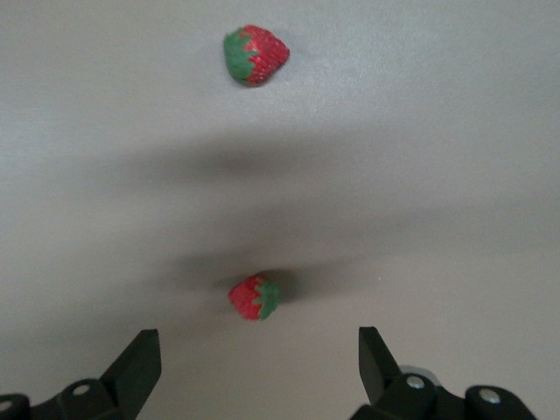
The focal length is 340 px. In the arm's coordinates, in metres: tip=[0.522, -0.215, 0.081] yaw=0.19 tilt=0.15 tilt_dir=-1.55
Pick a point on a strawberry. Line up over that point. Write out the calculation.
Strawberry: pixel (255, 52)
Spot straight below the gripper: (269, 259)
Error right in the picture ≈ -0.004 m
Error up in the picture ≈ 0.138 m
Picture right, in the arm's axes = (cos(yaw), sin(yaw)) = (cos(0.19), sin(0.19)) = (0.982, 0.189)
Picture up, in the arm's axes = (-sin(yaw), cos(yaw)) = (-0.189, 0.982)
Move = error right × picture right + error up × picture up = -0.004 × (0.982, 0.189) + 0.138 × (-0.189, 0.982) = (-0.030, 0.135) m
Goal = tip + move = (0.522, -0.215) + (-0.030, 0.135) = (0.492, -0.080) m
Length of the move = √((-0.030)² + 0.135²) = 0.138 m
Lined up to begin with (within 0.02 m)? 0.138 ≥ 0.02, so no
